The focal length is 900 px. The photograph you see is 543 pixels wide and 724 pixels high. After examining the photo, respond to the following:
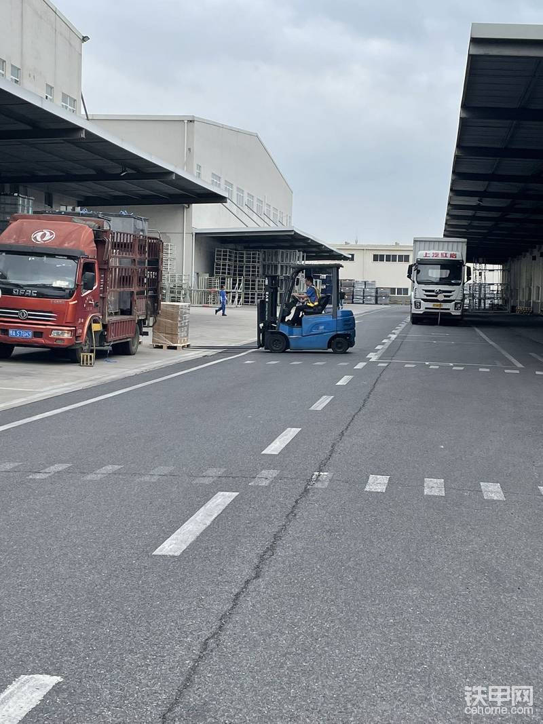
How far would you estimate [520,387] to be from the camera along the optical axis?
16.3m

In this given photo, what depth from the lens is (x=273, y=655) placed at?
4.07 meters

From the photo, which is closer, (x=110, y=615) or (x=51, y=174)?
(x=110, y=615)

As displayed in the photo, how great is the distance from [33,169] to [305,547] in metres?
32.0

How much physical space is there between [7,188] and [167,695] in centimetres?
3705

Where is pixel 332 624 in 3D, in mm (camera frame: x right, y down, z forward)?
(306, 1309, 4484)

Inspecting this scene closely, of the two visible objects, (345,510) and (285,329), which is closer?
(345,510)

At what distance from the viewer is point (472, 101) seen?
2445 cm

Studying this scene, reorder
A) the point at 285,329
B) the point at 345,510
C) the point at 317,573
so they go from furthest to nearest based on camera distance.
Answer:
the point at 285,329 → the point at 345,510 → the point at 317,573

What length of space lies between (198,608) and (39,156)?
29.3 meters

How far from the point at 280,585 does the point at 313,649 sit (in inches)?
36.8

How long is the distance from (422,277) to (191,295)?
2035 cm

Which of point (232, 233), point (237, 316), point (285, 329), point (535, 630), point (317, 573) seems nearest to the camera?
point (535, 630)

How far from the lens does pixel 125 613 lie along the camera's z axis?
4598mm

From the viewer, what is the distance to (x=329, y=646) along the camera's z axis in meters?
4.20

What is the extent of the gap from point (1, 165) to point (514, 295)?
55.1m

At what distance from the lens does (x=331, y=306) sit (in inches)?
912

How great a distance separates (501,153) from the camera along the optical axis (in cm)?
3092

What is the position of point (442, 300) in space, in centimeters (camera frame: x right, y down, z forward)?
(806, -289, 4250)

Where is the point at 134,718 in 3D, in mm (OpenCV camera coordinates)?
(-527, 1376, 3469)

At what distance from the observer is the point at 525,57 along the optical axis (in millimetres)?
19219

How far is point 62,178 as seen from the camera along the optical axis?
3534cm

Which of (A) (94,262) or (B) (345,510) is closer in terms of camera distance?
(B) (345,510)
